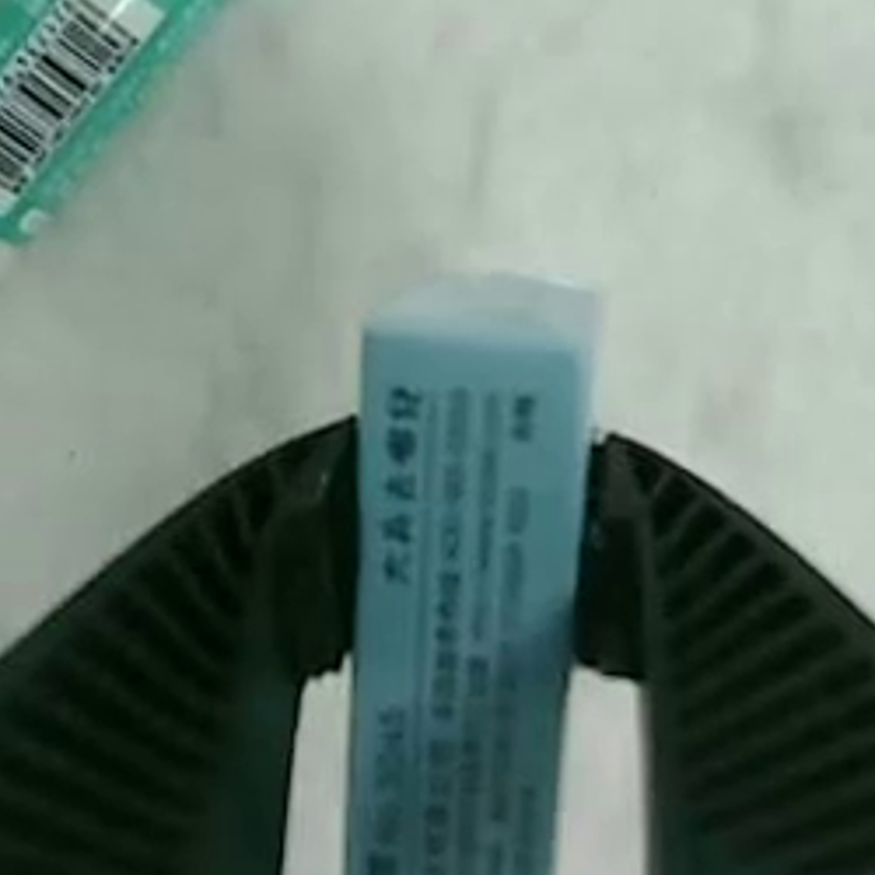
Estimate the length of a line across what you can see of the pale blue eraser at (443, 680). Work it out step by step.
Real span ~ 1.7 cm
Edge pixels: (355, 676), (564, 687)
Span in pixels = sqrt((564 - 355)**2 + (687 - 676)**2) = 209 px
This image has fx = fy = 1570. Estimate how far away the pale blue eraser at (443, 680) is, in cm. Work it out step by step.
Distance from the camera = focal length * real span / span in pixels = 1570 * 1.7 / 209 = 12.8 cm
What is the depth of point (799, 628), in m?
0.107
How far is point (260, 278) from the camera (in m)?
0.182
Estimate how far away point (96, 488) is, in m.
0.181
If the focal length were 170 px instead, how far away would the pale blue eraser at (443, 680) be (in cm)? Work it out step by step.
Distance from the camera = focal length * real span / span in pixels = 170 * 1.7 / 209 = 1.4 cm
